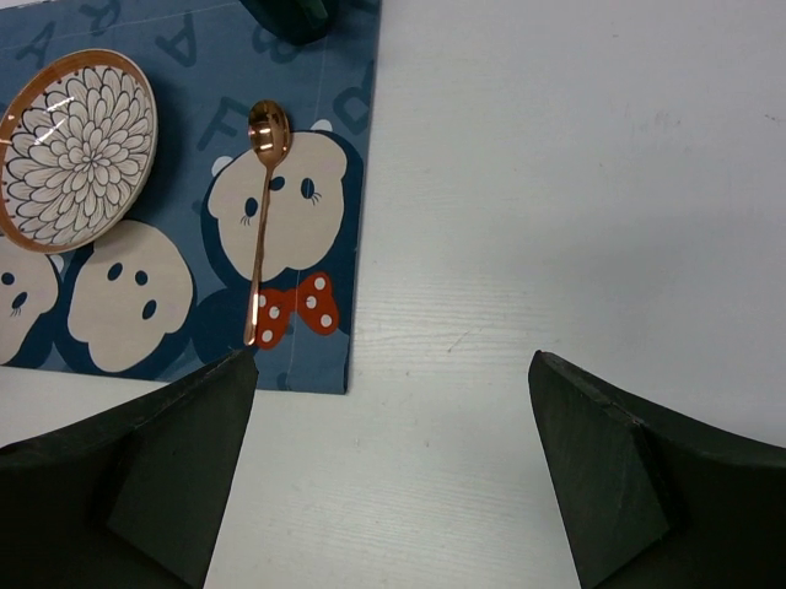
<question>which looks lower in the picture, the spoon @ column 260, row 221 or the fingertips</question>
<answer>the fingertips</answer>
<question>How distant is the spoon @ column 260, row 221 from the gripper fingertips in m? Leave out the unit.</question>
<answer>0.298</answer>
